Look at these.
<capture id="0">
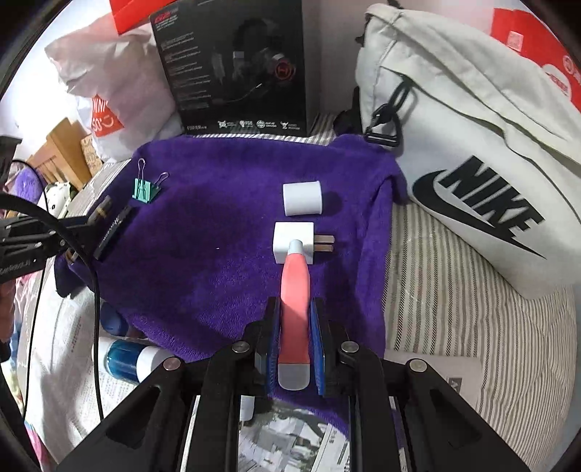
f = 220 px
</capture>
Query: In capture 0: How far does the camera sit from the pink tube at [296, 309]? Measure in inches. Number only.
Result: 4.5
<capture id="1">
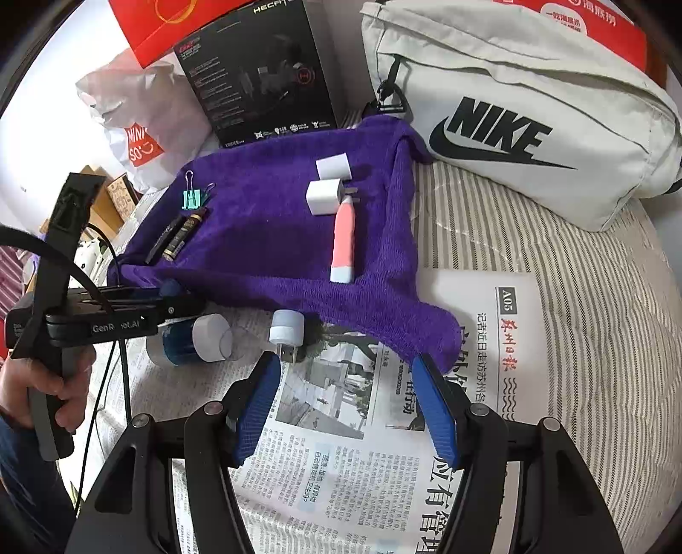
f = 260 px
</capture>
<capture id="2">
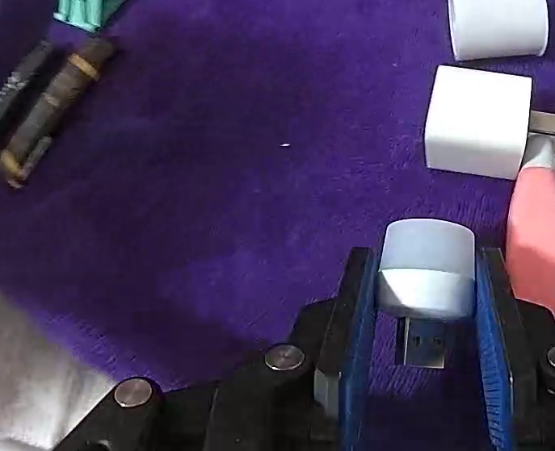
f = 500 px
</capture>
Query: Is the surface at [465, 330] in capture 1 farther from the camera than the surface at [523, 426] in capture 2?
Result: Yes
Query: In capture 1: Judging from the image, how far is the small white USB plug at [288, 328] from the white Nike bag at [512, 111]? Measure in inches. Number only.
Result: 9.6
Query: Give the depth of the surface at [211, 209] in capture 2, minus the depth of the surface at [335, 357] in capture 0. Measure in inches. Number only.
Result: 3.9
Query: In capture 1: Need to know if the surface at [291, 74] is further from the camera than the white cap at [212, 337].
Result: Yes
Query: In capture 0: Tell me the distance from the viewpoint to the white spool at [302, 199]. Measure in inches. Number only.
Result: 7.1
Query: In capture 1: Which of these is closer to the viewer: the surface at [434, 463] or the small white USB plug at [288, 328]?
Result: surface at [434, 463]
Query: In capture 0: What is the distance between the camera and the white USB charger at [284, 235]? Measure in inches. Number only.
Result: 6.3
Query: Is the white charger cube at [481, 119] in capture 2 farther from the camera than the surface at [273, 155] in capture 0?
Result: No
